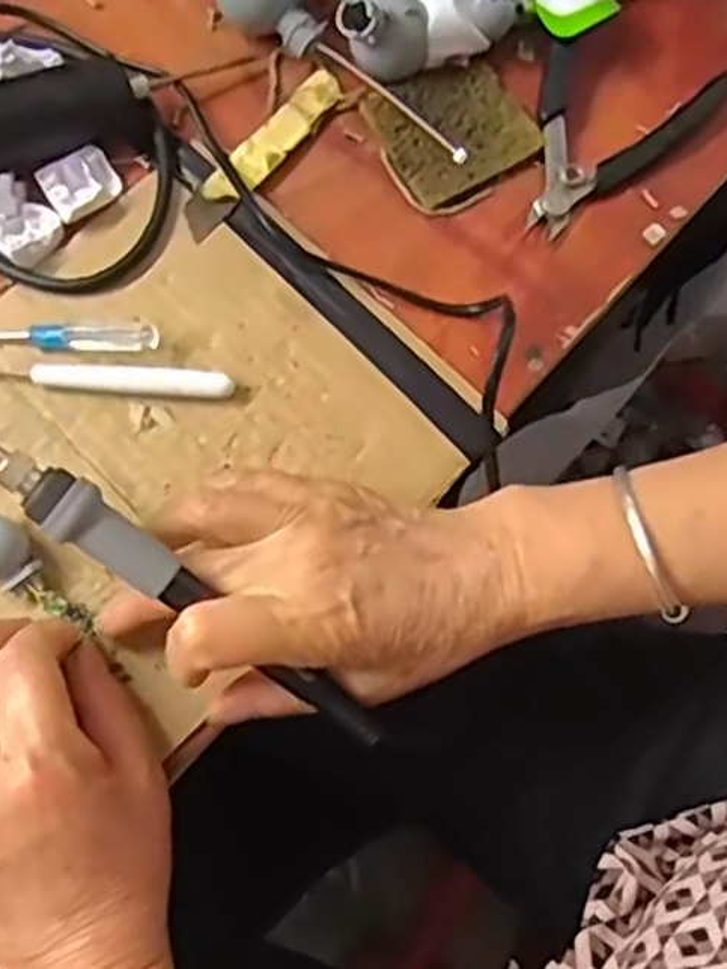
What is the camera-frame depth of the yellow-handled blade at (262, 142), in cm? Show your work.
Edge pixels: (208, 199), (335, 78)
Real size parallel to the image plane: about 7.8 cm
Size in the image = sqrt((335 - 208)^2 + (199 - 78)^2) = 175 px
Focal length: about 990 px
Depth = focal length * real size / size in the image = 990 * 7.8 / 175 = 44.1 cm
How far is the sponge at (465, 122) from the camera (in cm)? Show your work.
Edge pixels: (389, 172), (522, 106)
Real size parallel to the image plane: about 6.5 cm
Size in the image = sqrt((522 - 389)^2 + (172 - 106)^2) = 148 px
Depth = focal length * real size / size in the image = 990 * 6.5 / 148 = 43.5 cm
